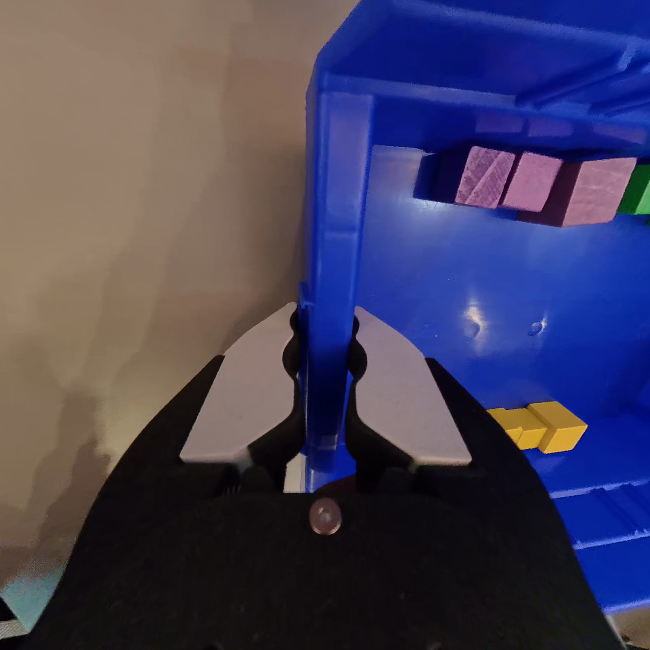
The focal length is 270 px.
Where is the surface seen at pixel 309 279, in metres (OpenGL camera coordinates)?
(-0.006, 0.017, -0.099)

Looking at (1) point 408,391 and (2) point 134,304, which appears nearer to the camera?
(1) point 408,391

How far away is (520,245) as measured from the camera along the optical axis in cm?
15.5

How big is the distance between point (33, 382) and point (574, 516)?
32.1 centimetres

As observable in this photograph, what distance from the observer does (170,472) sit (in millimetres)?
60

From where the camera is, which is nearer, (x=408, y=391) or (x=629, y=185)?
(x=408, y=391)

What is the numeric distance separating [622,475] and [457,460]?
0.23 meters

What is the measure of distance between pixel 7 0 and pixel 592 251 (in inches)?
10.87

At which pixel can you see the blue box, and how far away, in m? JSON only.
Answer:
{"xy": [457, 281], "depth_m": 0.158}

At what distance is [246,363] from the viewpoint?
0.09 meters

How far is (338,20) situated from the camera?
97 millimetres

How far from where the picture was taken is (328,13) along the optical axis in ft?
0.32

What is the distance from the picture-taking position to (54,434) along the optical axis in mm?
160

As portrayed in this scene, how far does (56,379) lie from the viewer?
144mm

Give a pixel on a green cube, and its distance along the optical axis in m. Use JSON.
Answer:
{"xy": [638, 195], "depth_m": 0.136}

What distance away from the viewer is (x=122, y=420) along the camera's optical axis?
6.41 inches

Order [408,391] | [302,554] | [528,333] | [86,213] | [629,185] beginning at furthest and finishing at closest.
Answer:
[528,333] → [629,185] → [86,213] → [408,391] → [302,554]

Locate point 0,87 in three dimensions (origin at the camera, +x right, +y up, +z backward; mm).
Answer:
(-110, 81, -93)

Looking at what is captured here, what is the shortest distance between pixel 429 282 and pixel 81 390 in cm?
20.2
